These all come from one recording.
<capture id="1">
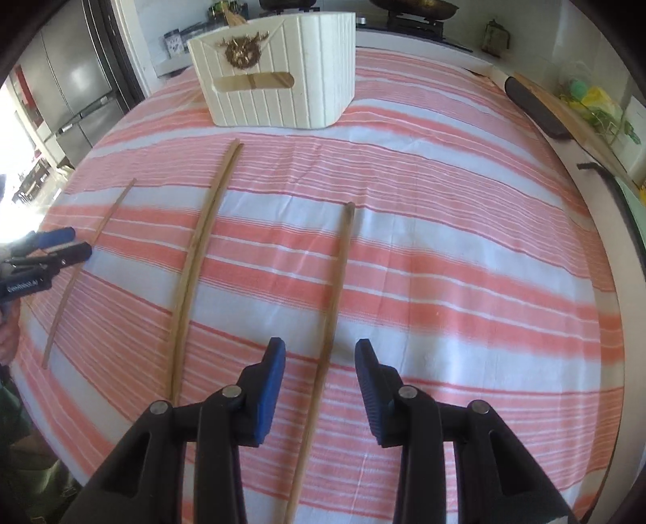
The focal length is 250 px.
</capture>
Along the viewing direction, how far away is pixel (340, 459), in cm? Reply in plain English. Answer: Seen from the camera, pixel (340, 459) lies at a depth of 10.3cm.
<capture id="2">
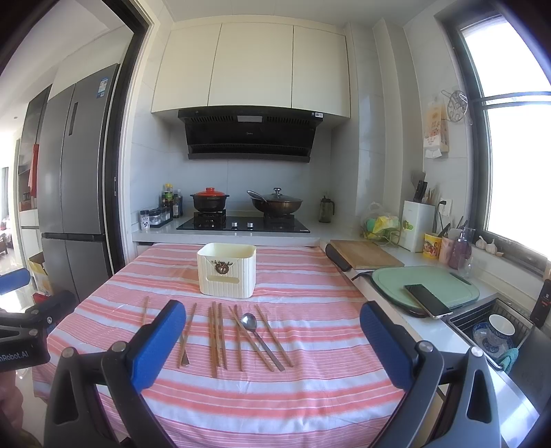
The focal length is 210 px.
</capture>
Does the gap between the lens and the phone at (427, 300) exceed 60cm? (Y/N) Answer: N
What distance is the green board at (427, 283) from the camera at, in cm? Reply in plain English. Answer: The camera is separated from the green board at (427, 283) by 52.4cm.
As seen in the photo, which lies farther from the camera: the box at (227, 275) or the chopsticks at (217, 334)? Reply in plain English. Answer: Between the box at (227, 275) and the chopsticks at (217, 334), the object deeper in the scene is the box.
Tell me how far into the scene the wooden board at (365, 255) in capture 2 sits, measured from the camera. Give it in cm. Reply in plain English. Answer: The camera is separated from the wooden board at (365, 255) in capture 2 by 76.2cm.
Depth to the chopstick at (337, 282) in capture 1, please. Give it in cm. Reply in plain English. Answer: From the lens, the chopstick at (337, 282) in capture 1 is about 14.7cm away.
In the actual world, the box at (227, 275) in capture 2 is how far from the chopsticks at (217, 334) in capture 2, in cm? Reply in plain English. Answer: The box at (227, 275) in capture 2 and the chopsticks at (217, 334) in capture 2 are 18.5cm apart.
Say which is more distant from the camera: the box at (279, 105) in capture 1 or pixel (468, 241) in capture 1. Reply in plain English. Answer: Between the box at (279, 105) in capture 1 and pixel (468, 241) in capture 1, the object deeper in the scene is the box at (279, 105) in capture 1.
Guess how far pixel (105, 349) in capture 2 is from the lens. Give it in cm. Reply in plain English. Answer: The range from the camera to pixel (105, 349) in capture 2 is 29.8cm.
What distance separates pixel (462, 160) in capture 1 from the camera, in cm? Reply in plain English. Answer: Pixel (462, 160) in capture 1 lies at roughly 19.4cm from the camera.
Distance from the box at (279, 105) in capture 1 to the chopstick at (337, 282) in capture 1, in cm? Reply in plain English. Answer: The distance separating the chopstick at (337, 282) in capture 1 and the box at (279, 105) in capture 1 is roughly 18.9cm.
